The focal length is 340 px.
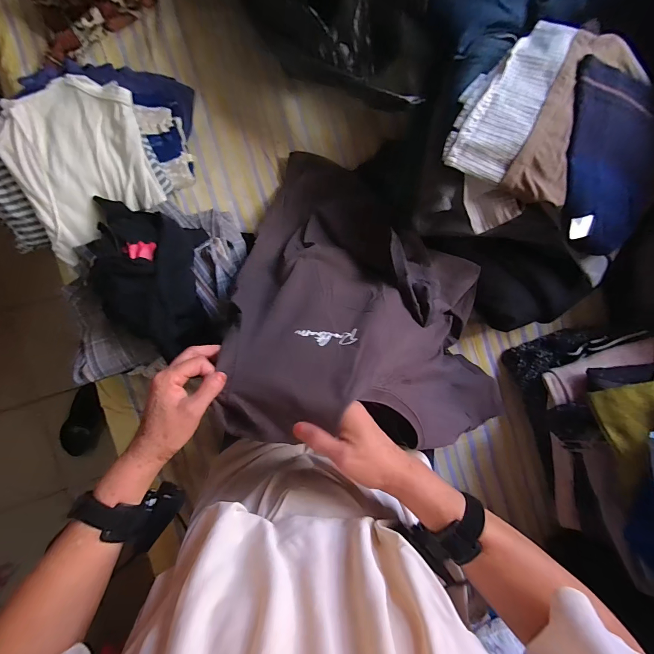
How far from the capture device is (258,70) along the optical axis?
66.7 cm

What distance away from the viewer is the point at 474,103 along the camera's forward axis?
475 millimetres

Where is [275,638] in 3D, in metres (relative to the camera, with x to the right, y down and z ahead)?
(-0.034, 0.206, 0.226)

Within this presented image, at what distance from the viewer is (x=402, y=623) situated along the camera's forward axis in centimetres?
24.8

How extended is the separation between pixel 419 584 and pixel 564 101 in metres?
0.61

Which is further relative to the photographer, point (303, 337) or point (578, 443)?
point (578, 443)

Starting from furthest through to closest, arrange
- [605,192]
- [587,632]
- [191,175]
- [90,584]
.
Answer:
[191,175]
[605,192]
[90,584]
[587,632]

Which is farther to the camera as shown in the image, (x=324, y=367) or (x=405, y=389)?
(x=405, y=389)

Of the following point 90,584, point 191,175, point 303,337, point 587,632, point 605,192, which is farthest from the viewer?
point 191,175

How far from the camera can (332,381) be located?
39.3cm

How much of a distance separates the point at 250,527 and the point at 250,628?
110 mm

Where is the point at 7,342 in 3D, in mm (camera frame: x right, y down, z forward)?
(-1167, 57, 1245)

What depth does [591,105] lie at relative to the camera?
47.4 cm

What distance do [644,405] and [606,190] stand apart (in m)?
0.34

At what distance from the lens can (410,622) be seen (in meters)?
0.25

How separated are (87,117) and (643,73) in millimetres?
863

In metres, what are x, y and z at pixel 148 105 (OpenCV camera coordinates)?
(-0.332, -0.411, 0.635)

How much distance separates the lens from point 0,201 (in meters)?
0.58

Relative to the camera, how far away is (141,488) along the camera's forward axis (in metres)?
0.36

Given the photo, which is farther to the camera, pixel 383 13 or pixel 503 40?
pixel 383 13

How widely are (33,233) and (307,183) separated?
0.50 m

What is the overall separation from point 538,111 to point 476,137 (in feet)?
0.29

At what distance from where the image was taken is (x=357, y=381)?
389mm
